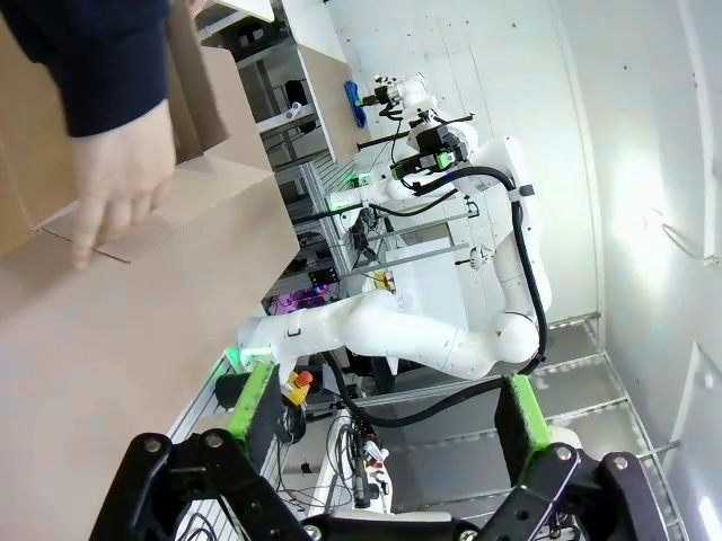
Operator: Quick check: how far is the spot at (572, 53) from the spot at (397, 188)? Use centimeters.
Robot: Close to 211.2cm.
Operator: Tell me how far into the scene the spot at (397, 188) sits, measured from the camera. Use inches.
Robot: Around 71.6in.
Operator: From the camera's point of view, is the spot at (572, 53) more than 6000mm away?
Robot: No.
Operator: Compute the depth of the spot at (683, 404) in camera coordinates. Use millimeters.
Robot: 2006mm.
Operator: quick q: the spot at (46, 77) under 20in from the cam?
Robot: Yes.
